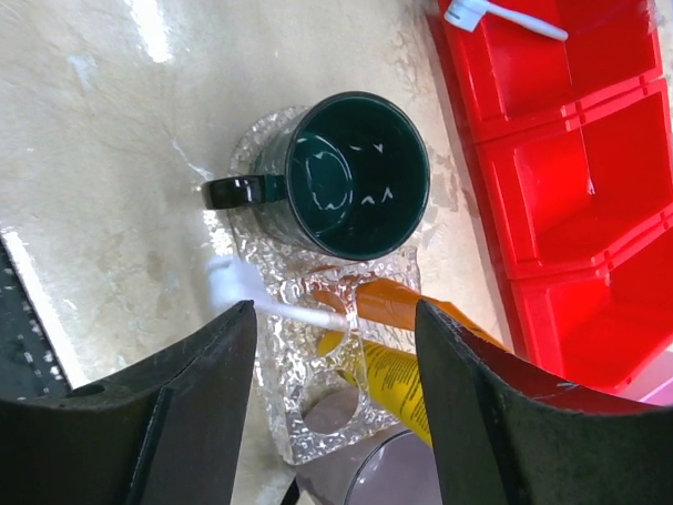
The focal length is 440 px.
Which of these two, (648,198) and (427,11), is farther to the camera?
(648,198)

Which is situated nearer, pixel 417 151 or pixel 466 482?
pixel 466 482

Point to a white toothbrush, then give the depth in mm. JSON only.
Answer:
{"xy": [281, 309], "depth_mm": 221}

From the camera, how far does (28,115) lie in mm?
236

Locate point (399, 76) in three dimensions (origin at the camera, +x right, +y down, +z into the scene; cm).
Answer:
(5.0, -13.8, 34.3)

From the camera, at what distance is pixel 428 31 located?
1.156 feet

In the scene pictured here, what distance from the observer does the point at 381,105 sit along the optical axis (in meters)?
0.234

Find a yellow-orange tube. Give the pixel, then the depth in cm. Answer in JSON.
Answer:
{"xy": [397, 377], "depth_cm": 23.8}

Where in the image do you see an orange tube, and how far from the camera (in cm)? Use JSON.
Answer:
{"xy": [391, 301], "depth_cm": 21.7}

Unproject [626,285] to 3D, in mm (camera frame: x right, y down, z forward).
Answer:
(313, 36, 463)

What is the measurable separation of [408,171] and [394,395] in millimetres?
128

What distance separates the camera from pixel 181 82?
270mm

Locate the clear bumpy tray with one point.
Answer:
(309, 423)

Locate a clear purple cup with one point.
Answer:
(391, 485)

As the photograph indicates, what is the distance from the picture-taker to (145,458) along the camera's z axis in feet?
0.206

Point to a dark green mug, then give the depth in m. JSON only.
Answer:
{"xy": [355, 173], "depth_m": 0.302}

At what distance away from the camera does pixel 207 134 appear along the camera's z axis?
27.9 cm

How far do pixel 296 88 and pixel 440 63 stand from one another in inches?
5.25

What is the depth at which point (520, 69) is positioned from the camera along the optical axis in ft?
1.309

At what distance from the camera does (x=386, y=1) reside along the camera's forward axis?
33.3cm

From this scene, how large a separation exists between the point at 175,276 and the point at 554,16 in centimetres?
41.9

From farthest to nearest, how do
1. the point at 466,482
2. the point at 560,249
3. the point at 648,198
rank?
the point at 648,198 → the point at 560,249 → the point at 466,482

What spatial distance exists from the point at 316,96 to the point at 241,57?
2.25 inches
